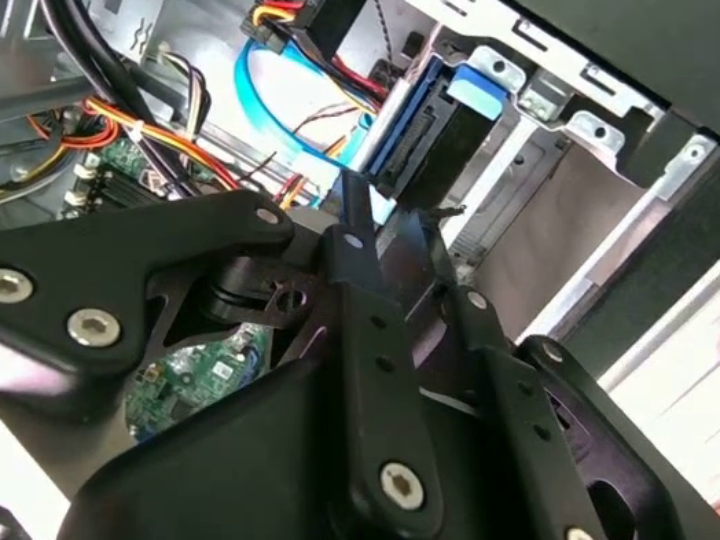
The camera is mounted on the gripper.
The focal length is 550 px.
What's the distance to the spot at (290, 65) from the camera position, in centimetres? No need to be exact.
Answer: 31 cm
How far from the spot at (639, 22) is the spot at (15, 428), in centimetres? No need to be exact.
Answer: 15 cm
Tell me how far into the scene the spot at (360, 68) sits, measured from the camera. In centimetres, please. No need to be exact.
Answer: 31 cm
